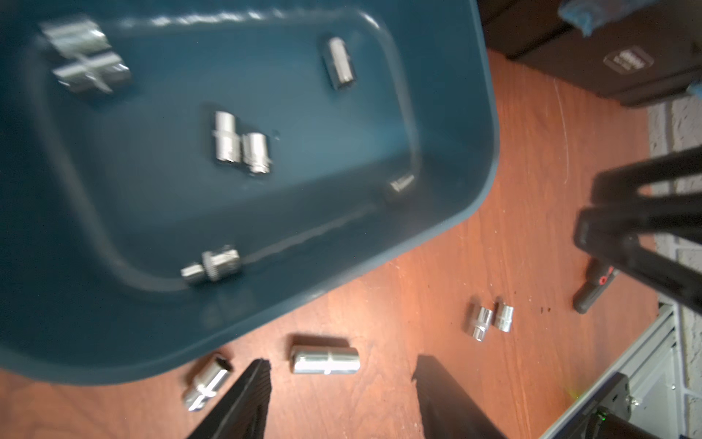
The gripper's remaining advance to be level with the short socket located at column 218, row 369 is 28 mm.
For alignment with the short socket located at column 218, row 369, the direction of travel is left.
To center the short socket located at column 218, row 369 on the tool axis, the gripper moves 74 mm to the left and 46 mm down.
